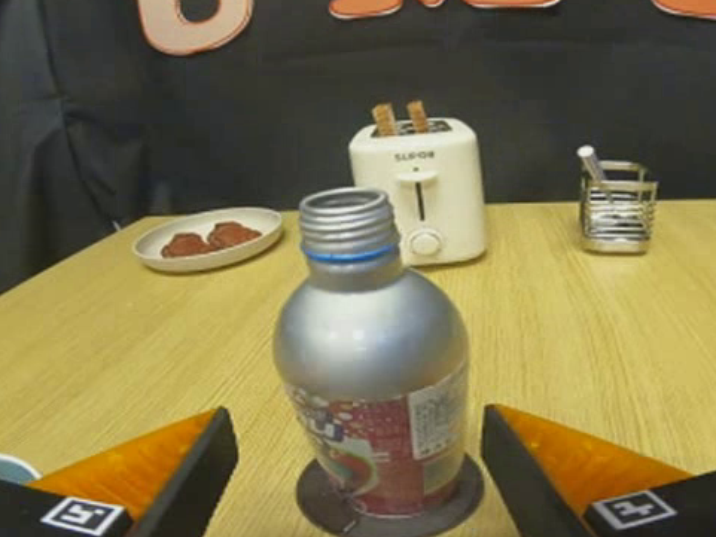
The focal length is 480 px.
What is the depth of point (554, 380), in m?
0.32
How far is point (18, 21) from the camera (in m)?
0.76
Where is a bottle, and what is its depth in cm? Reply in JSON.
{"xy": [371, 371], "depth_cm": 15.0}
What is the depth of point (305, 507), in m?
0.21
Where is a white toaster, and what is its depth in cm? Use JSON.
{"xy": [420, 186], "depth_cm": 51.2}
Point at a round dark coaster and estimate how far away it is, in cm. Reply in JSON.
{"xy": [393, 528], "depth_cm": 19.5}
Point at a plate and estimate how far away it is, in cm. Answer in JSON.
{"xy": [207, 238], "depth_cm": 72.3}
